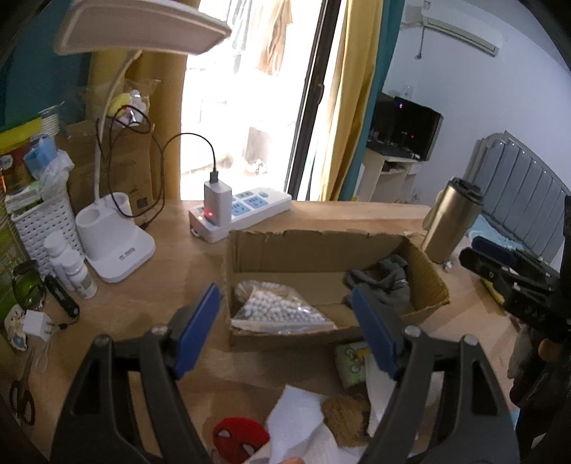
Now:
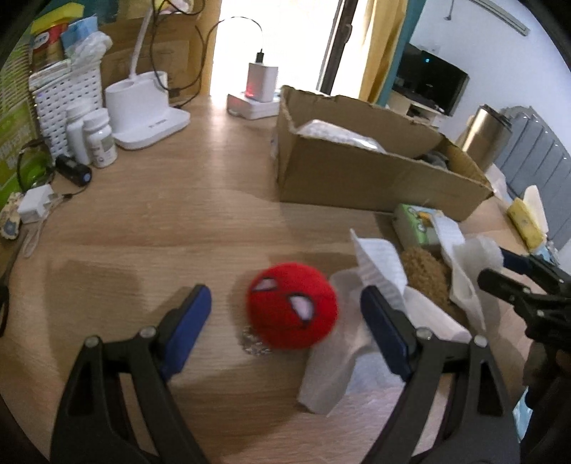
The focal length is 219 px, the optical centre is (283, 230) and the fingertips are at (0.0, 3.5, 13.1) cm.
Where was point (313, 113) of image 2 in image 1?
[263, 252]
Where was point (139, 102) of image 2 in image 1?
[108, 233]
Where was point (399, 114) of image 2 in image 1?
[355, 229]
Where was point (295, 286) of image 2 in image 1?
[243, 437]
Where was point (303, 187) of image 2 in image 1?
[247, 347]
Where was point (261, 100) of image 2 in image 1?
[218, 223]
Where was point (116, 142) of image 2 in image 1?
[94, 275]
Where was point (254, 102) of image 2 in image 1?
[212, 228]
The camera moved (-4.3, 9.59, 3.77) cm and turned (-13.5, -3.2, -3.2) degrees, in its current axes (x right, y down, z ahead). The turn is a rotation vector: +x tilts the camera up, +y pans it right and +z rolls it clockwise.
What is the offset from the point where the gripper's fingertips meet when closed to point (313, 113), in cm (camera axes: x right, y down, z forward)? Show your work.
Same point in image 1: (263, 252)
Lens distortion: too large to triangulate
Depth by eye ≈ 22.4 cm
Right of the camera ≈ 3.5 cm
Down from the camera ≈ -13.5 cm
From the fingertips = (right, down, depth) − fingertips = (3.5, -13.5, 22.4) − (0.0, 3.5, 13.1) = (3.5, -17.0, 9.3) cm
If I closed now, would that point be between the fingertips? no
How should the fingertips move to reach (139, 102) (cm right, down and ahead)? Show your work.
Same point in image 1: (108, 233)
Lens distortion: too large to triangulate
Depth by eye ≈ 19.1 cm
Right of the camera ≈ -17.7 cm
Down from the camera ≈ -15.8 cm
From the fingertips = (right, down, depth) − fingertips = (-17.7, -15.8, 19.1) − (0.0, 3.5, 13.1) = (-17.7, -19.3, 6.0) cm
If I closed now, would that point be between the fingertips? no
